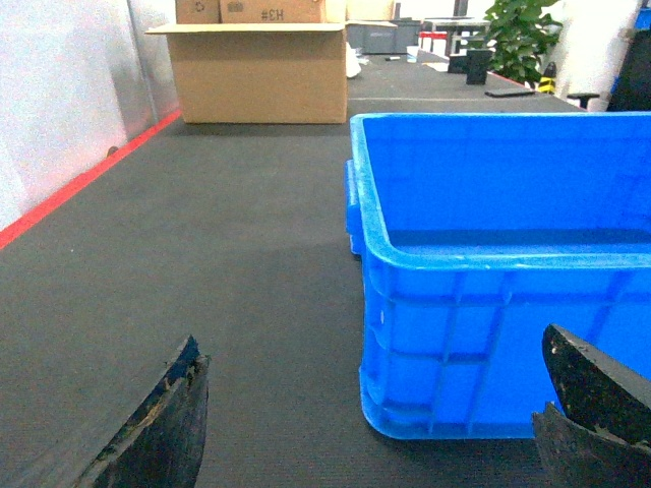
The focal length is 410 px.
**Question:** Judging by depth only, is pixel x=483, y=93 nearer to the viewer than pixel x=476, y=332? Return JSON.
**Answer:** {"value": false}

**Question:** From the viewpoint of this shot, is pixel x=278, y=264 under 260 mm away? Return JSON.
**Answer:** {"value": false}

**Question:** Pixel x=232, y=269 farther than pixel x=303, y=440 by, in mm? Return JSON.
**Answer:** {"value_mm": 205}

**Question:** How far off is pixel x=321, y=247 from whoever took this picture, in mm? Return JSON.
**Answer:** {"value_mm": 564}

